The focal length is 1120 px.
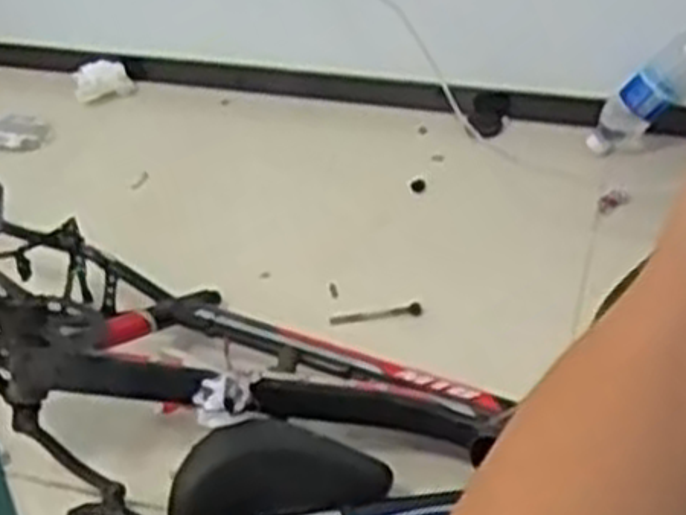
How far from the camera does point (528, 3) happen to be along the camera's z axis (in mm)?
2012

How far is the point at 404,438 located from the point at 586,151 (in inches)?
24.72

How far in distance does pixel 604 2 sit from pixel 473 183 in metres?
0.716

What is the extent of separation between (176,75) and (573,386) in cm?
156.3

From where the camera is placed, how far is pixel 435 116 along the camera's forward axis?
1715 millimetres

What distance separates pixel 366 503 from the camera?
46.47 inches

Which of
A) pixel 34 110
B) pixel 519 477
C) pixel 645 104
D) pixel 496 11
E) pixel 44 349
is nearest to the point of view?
pixel 519 477

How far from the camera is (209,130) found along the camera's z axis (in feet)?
5.869

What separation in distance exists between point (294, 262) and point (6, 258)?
0.389 m

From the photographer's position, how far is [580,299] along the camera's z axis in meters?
1.464

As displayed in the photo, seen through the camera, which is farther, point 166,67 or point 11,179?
point 166,67

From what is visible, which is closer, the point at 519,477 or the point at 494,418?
the point at 519,477

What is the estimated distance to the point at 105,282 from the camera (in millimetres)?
1410

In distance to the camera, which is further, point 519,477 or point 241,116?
point 241,116

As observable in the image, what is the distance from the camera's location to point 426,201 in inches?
62.77

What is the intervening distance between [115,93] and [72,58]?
111 millimetres

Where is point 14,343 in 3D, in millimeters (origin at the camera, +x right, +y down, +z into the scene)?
(-345, 91, 1179)

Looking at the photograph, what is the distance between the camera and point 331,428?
1195 millimetres

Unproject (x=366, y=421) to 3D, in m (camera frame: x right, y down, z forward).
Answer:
(0.025, 0.173, 1.205)

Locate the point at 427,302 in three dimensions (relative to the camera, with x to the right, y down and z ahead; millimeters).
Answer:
(108, 57, 1451)

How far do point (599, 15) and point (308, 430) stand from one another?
4.126 feet

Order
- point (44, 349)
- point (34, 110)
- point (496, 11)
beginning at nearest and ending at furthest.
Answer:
point (44, 349) → point (34, 110) → point (496, 11)

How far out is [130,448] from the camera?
134.9 centimetres
